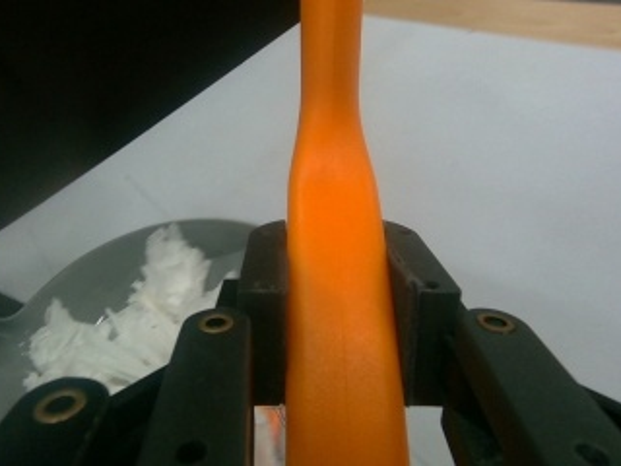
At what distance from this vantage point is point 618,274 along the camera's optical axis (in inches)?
8.04

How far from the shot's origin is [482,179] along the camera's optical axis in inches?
10.28

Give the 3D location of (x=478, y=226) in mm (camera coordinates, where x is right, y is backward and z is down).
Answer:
(94, -241, -4)

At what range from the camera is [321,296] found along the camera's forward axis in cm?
8.4

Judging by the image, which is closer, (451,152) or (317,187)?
(317,187)

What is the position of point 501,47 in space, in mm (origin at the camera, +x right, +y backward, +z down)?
(153, -342, -149)

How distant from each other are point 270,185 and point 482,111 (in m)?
0.158

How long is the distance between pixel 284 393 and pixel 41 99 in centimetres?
88.1

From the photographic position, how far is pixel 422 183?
0.893ft

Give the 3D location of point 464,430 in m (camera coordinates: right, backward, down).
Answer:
(0.025, -0.069, 0.032)

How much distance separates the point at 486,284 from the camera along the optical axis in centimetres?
21.8

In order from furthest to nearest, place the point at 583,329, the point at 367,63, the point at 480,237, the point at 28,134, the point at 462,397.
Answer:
the point at 28,134 → the point at 367,63 → the point at 480,237 → the point at 583,329 → the point at 462,397

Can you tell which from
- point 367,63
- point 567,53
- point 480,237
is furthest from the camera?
point 367,63

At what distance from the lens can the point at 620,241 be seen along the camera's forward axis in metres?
0.214

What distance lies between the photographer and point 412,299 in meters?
0.076

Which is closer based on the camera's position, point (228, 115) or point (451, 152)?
point (451, 152)

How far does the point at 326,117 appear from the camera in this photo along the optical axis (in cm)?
11.5

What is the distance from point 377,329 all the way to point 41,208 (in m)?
0.393

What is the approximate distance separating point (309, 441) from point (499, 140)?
0.850 feet

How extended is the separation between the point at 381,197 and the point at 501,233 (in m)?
0.074

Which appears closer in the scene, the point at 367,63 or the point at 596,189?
the point at 596,189

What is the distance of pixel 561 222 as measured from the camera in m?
0.229

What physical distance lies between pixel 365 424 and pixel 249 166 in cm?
27.9
